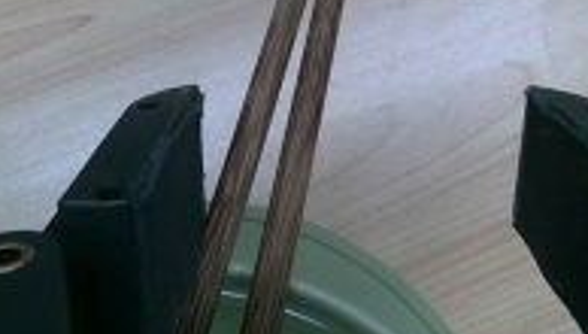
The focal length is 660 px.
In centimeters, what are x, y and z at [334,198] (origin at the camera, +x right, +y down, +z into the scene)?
(1.1, 0.8, 17.9)

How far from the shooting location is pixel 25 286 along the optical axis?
65 mm

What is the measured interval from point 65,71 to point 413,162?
10.2 centimetres

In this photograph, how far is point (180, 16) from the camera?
0.192 m

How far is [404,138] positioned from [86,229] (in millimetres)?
123

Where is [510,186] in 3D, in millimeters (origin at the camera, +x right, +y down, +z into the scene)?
(59, 5, 180)

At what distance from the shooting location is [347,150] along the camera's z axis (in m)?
0.182

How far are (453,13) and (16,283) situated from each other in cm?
15.7

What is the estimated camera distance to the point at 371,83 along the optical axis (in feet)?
0.613

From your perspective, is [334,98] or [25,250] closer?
[25,250]

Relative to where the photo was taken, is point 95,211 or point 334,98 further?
point 334,98

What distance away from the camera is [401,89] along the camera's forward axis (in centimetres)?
18.6

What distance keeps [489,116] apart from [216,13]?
0.277 ft

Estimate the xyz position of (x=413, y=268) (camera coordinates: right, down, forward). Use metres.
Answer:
(0.031, 0.026, 0.174)

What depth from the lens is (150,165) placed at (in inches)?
3.12

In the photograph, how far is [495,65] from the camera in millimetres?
188

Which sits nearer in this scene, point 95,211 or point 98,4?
point 95,211

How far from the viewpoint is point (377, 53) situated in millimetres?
189

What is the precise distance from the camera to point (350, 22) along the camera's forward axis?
0.626 ft

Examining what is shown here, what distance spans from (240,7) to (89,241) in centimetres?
13.1

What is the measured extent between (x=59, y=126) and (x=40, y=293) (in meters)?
0.128
